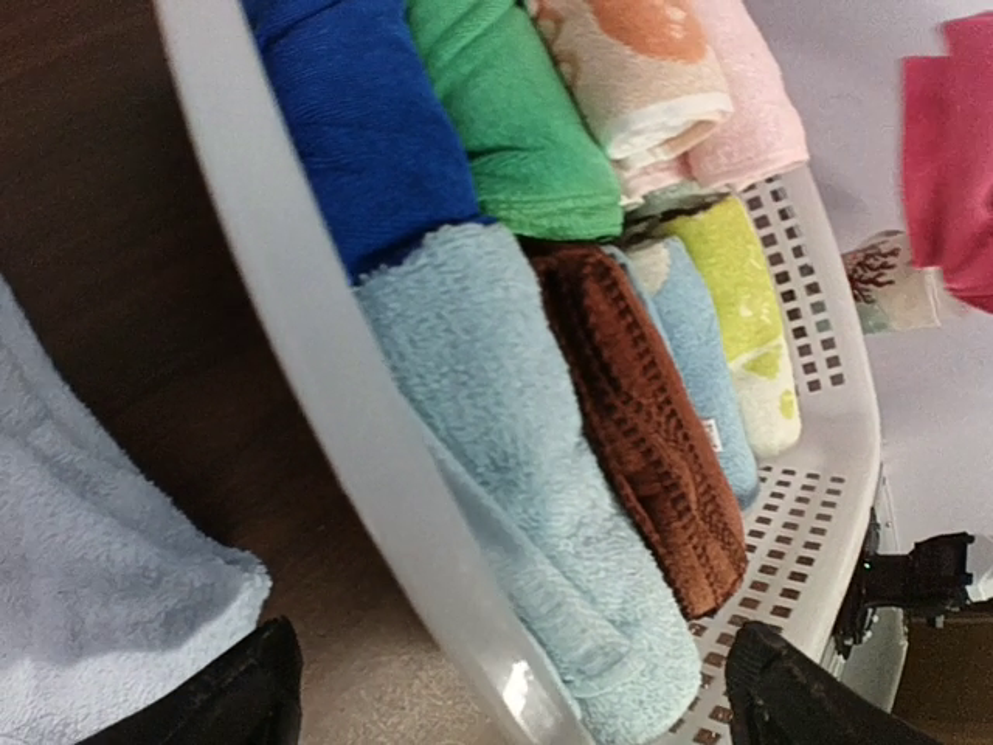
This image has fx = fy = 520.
### Measured only along the gripper's pointing direction, how far away from the fingertips is the blue towel at (377,143)? Measure in centimeters.
7.4 cm

### Estimate how far the blue towel at (377,143) sits to the left or right of the gripper tips. Measure in centimeters.
left by 3.6 cm

